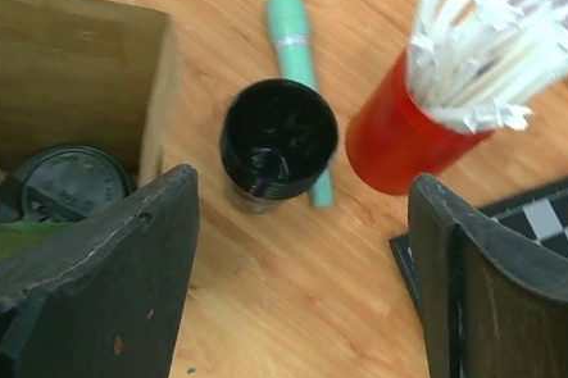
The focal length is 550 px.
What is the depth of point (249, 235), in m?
0.507
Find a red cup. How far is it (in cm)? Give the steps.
Position in the image: (403, 146)
Edges: (367, 103), (443, 169)
Apparent span = √((443 - 367)² + (169 - 103)²) = 101 px
Actual span ≈ 9.1 cm
Depth = focal length × actual span / apparent span = 550 × 9.1 / 101 = 49.6 cm
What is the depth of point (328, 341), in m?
0.485
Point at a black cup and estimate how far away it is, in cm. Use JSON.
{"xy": [278, 136], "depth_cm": 49.0}
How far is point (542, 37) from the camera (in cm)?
40.7
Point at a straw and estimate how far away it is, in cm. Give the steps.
Position in the image: (494, 46)
Edges: (415, 12), (551, 85)
Apparent span = √((551 - 415)² + (85 - 12)²) = 154 px
Actual span ≈ 11.4 cm
Depth = focal length × actual span / apparent span = 550 × 11.4 / 154 = 40.7 cm
